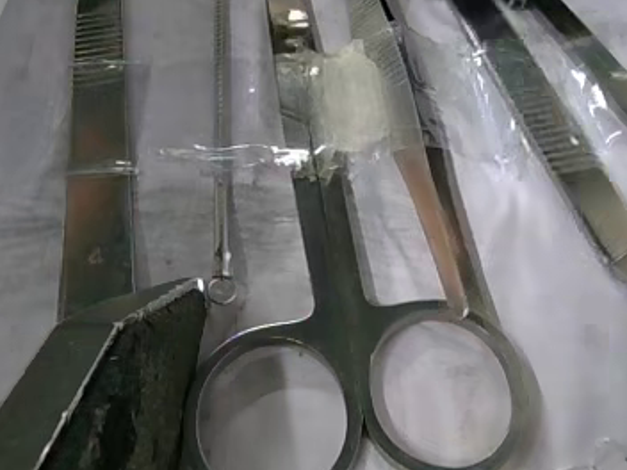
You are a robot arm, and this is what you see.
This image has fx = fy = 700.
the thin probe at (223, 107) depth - 12.9 centimeters
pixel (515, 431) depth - 8.9 centimeters
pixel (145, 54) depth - 14.0 centimeters
